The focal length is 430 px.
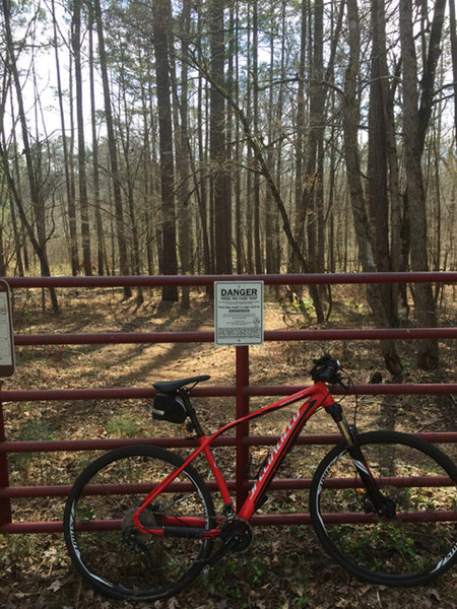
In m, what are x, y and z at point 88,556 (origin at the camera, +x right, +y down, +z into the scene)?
(-0.86, 1.56, 2.67)

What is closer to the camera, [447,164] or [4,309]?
[4,309]

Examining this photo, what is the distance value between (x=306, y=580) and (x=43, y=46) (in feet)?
46.8

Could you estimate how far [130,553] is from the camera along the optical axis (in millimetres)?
2586

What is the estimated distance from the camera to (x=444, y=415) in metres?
6.45

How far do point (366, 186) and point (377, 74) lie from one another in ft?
16.6

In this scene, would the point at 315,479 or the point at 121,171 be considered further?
the point at 121,171

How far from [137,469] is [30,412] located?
4.47 meters

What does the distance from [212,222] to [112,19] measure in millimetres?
10390

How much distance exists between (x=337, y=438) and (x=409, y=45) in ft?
24.4

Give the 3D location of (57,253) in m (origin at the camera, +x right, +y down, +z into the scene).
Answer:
(-15.17, -4.55, 38.38)

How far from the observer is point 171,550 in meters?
2.74

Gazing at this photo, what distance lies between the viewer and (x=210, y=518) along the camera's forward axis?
7.93ft

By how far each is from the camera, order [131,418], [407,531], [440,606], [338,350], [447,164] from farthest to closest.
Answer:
[447,164]
[338,350]
[131,418]
[407,531]
[440,606]

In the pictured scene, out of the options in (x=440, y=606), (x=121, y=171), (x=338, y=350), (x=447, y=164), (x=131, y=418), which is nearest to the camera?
(x=440, y=606)

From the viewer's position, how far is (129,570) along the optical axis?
2570 millimetres

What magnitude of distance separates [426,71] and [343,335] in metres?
8.33

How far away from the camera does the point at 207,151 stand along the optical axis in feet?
69.8

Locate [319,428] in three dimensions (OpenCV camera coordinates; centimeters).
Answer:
(121, 166, 577)

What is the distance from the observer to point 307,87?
11.5 metres

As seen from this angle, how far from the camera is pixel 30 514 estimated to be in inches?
140

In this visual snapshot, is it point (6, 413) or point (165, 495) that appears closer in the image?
point (165, 495)

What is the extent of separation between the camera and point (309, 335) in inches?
103
